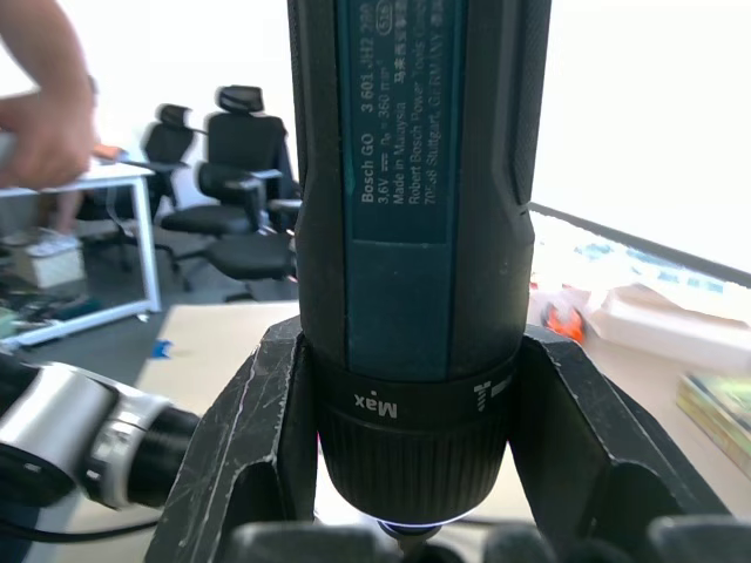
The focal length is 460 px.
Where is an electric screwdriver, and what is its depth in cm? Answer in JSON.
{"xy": [418, 93], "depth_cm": 5.7}
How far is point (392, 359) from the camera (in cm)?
6.8
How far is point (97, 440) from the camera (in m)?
0.262
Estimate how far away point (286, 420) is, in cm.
6.1
